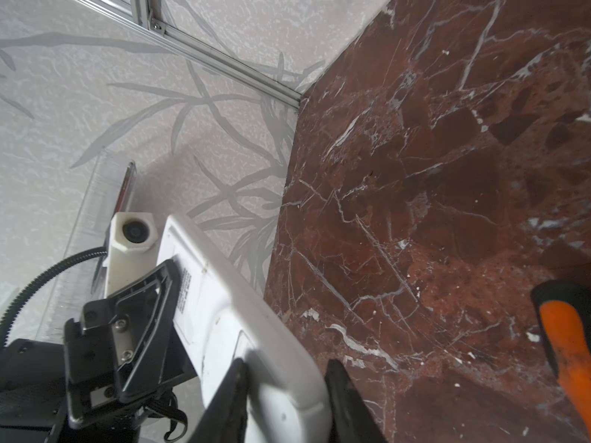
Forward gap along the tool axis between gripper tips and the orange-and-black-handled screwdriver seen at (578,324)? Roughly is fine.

0.03 meters in the pointing direction.

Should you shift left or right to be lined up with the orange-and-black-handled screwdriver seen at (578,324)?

Right.

